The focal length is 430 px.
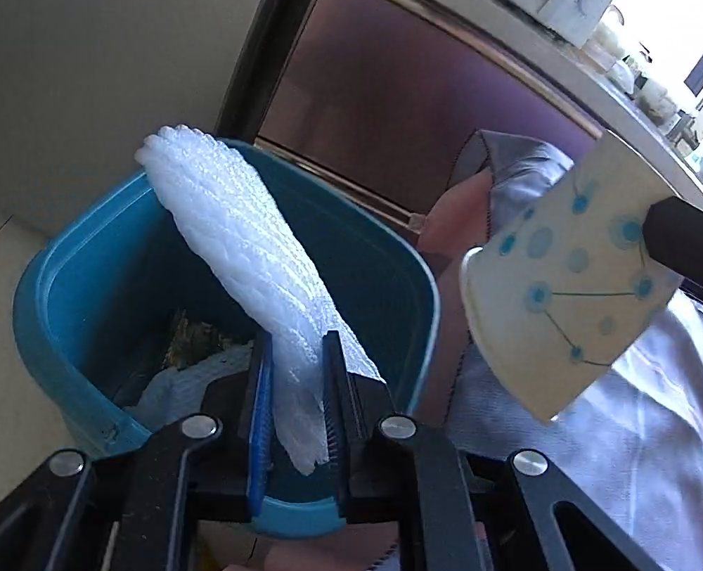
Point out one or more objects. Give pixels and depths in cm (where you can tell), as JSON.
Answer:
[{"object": "white foam net", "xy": [240, 266]}, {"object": "blue bin", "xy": [78, 266], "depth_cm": 18.3}]

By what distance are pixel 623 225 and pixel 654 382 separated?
0.564ft

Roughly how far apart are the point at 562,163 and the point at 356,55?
1.058 ft

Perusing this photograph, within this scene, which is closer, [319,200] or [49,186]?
[319,200]

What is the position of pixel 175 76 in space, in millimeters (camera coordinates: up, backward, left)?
(277, -493, 230)

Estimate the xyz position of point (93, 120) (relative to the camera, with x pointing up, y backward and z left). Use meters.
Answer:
(0.252, -0.551, 0.400)

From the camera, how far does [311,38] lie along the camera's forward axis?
52.9 cm

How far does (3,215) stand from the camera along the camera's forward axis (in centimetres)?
76.7

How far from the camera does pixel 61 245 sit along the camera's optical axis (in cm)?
16.5

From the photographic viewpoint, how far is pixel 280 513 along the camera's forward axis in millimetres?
148

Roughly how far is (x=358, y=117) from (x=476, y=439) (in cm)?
54.0

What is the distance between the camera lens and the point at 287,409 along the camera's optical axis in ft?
0.408

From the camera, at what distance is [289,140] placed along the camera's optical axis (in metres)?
0.660

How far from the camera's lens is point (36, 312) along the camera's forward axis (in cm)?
14.2

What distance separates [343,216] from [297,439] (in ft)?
0.582

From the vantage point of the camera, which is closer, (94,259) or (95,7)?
(94,259)

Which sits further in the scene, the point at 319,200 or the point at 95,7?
the point at 95,7

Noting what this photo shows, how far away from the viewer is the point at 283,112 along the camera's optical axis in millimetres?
622
